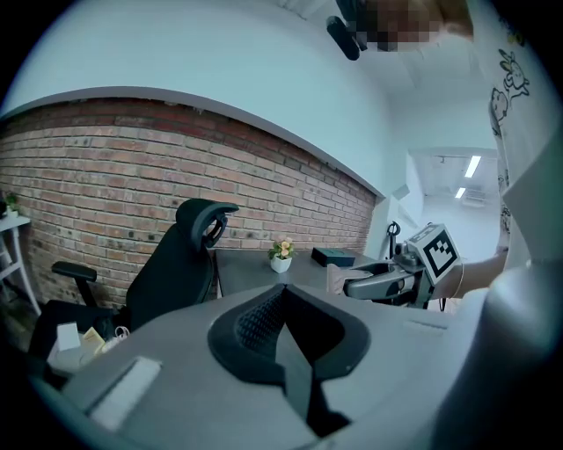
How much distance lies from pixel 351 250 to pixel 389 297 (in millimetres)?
1357

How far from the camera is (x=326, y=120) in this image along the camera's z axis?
67.5 centimetres

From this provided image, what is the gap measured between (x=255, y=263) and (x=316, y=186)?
65.6 cm

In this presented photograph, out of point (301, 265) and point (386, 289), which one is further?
point (301, 265)

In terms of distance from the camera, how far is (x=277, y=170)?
73.2 cm

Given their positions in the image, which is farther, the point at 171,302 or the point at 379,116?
the point at 379,116

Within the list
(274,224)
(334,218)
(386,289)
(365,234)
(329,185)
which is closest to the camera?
(386,289)

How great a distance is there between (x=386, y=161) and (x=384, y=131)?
0.358 m

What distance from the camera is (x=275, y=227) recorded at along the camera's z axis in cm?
79.9

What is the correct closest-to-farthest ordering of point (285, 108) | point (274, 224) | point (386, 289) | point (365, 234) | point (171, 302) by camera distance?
point (386, 289) < point (171, 302) < point (285, 108) < point (274, 224) < point (365, 234)

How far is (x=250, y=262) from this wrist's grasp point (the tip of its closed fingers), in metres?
0.519

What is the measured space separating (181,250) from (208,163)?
42.6cm

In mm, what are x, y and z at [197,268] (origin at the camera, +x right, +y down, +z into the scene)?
(-176, 93, 238)

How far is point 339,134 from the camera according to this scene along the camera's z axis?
75.3cm

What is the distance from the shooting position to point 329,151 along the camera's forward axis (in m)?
0.732

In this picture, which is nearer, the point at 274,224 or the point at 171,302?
the point at 171,302

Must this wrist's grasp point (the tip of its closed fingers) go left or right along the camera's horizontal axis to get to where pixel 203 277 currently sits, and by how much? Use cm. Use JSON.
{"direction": "left", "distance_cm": 15.4}

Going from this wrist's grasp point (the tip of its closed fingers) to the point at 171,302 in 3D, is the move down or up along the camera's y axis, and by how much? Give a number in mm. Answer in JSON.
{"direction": "down", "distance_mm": 103}

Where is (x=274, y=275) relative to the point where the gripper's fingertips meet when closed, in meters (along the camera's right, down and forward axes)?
(-0.042, 0.158, 0.405)

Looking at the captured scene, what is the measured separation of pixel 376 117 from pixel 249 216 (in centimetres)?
160.7

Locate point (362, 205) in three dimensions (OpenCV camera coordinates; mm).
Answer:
(873, -201, 1325)

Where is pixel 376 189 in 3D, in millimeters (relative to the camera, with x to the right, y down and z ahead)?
(952, -351, 1182)

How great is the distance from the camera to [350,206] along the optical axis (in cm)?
119.2

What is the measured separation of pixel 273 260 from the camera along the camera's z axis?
1.810 feet

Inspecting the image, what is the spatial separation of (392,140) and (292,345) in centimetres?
223.0

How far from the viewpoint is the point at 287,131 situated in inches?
22.83

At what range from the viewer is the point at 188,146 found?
1.566ft
